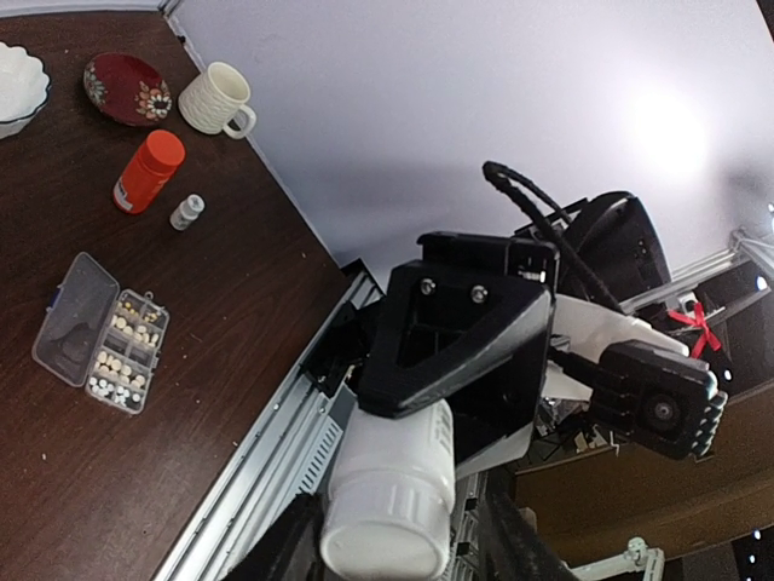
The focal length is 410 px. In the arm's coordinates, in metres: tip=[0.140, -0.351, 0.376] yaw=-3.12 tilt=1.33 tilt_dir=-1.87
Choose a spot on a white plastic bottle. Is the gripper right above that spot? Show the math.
White plastic bottle: pixel (391, 489)
Spot straight below the gripper: (402, 513)
Error right in the picture ≈ -0.015 m
Error up in the picture ≈ 0.001 m
Picture right, in the arm's axes = (cos(yaw), sin(yaw)) = (cos(-3.12), sin(-3.12)) = (-1.000, -0.022)
Picture up, in the arm's axes = (-sin(yaw), cos(yaw)) = (0.022, -1.000)
Move = error right · picture right + error up · picture up = -0.015 · (-1.000, -0.022) + 0.001 · (0.022, -1.000) = (0.015, -0.001) m
Target = tip + move = (0.140, -0.351) + (0.015, -0.001) = (0.155, -0.352) m
Distance to move = √(0.015² + (-0.001)²) = 0.015 m
Lined up (within 0.02 m)? 0.015 < 0.02, so yes
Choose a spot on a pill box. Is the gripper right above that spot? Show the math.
Pill box: pixel (79, 335)
Spot straight below the gripper: (402, 513)
Error right in the picture ≈ -0.077 m
Error up in the picture ≈ 0.166 m
Picture right, in the arm's axes = (cos(yaw), sin(yaw)) = (cos(-3.12), sin(-3.12)) = (-1.000, -0.022)
Picture up, in the arm's axes = (-sin(yaw), cos(yaw)) = (0.022, -1.000)
Move = error right · picture right + error up · picture up = -0.077 · (-1.000, -0.022) + 0.166 · (0.022, -1.000) = (0.081, -0.164) m
Target = tip + move = (0.140, -0.351) + (0.081, -0.164) = (0.221, -0.515) m
Distance to move = √(0.081² + (-0.164)²) = 0.183 m
Lined up (within 0.02 m)? 0.183 ≥ 0.02, so no
